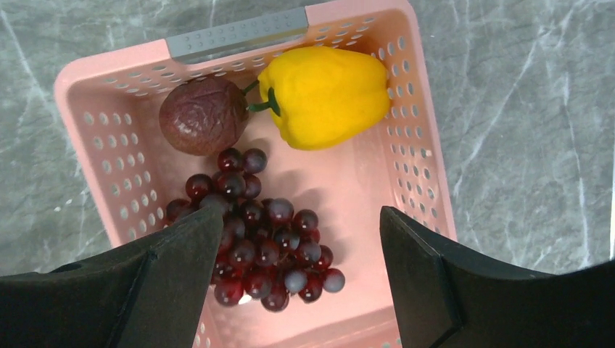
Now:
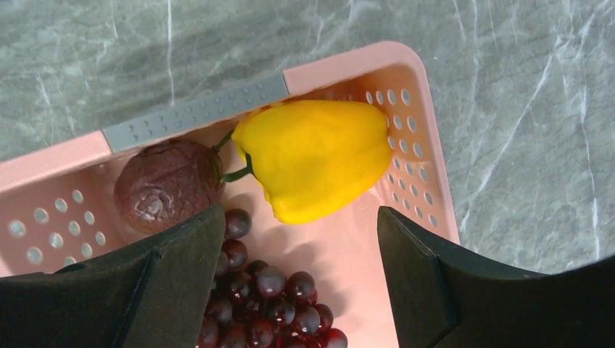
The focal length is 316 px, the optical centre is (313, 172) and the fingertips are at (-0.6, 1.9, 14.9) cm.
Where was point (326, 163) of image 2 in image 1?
[335, 94]
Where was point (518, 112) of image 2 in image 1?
[506, 89]
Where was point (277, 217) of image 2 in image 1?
[291, 140]
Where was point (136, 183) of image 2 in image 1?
[180, 99]
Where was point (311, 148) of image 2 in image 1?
[323, 79]
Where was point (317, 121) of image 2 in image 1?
[328, 57]
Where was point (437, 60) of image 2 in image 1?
[434, 38]
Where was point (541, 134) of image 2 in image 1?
[527, 111]
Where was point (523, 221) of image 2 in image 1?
[512, 192]
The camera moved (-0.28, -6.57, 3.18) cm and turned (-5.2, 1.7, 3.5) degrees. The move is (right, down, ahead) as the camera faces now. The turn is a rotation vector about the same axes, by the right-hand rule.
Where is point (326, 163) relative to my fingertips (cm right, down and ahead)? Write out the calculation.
Same point in image 1: (335, 94)
Lens distortion: small
With the camera's turn undone = (335, 94) rotated by (5.2, -1.7, -3.5) degrees = (320, 62)
Disparity in y = 62 - 163 = -101 px
Pixels from centre = 62 - 172 = -110 px
Depth = (focal length * move down - pixels from centre * move ahead) / disparity = (316 * (-6.57) - (-110) * 3.18) / (-101) = (-2076.12 - (-349.8)) / (-101) = -1726.32 / (-101) = 17.1 cm
Right of the camera = (x - centre x) * depth / focal length = (326 - 313) * 17.1 / 316 = 0.7 cm
Down from the camera = (y - centre y) * depth / focal length = (163 - 172) * 17.1 / 316 = -0.5 cm
Offset = (right, down, depth) - fingertips = (0.7, -0.5, 17.1) - (-0.6, 1.9, 14.9) = (1.3, -2.4, 2.2) cm
Between the fingers? no
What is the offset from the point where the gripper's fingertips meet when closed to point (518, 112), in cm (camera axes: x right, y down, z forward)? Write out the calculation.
Same point in image 1: (506, 89)
Lens distortion: small
With the camera's turn undone = (506, 89) rotated by (5.2, -1.7, -3.5) degrees = (493, 48)
Disparity in y = 48 - 112 = -64 px
Pixels from centre = 48 - 172 = -124 px
Depth = (focal length * move down - pixels from centre * move ahead) / disparity = (316 * (-6.57) - (-124) * 3.18) / (-64) = (-2076.12 - (-394.32)) / (-64) = -1681.8 / (-64) = 26.3 cm
Right of the camera ~ 17.3 cm
Down from the camera ~ -5.1 cm
Offset = (right, down, depth) - fingertips = (17.3, -5.1, 26.3) - (-0.6, 1.9, 14.9) = (17.9, -7.0, 11.4) cm
Between the fingers? no
